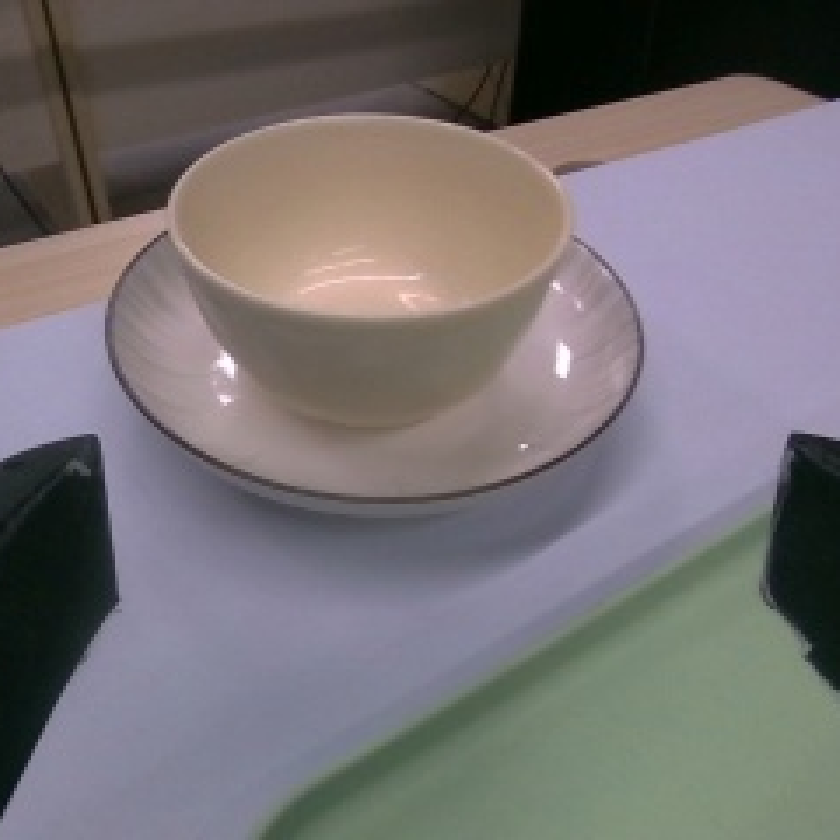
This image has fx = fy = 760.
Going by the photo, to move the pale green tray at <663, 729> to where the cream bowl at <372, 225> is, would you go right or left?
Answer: left
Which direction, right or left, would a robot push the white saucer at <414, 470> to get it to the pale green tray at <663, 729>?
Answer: right
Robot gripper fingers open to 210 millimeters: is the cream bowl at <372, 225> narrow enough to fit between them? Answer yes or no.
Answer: yes
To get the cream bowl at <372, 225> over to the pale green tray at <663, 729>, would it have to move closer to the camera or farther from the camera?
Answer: closer
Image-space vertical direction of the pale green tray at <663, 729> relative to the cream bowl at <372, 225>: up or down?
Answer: down
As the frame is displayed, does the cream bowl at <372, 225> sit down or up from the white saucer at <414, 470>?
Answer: up
